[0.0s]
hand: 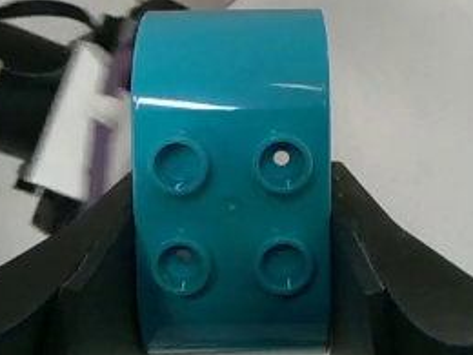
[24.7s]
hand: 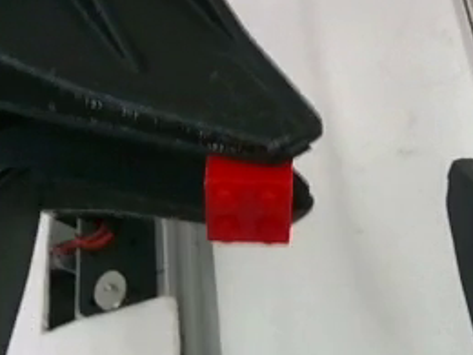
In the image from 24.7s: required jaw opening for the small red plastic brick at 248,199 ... 0.6 inches
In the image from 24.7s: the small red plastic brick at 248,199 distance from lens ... 5.3 inches
